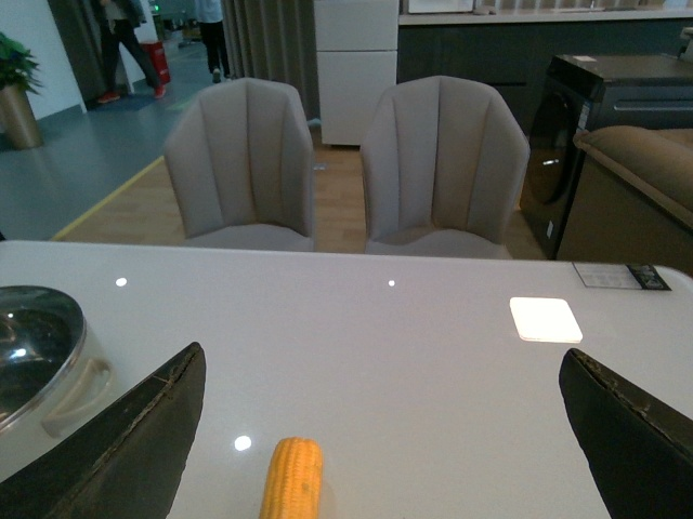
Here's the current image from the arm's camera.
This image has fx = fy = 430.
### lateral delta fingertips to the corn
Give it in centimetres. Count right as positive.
-5.4

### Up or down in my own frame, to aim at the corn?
down

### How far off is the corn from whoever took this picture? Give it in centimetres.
38.2

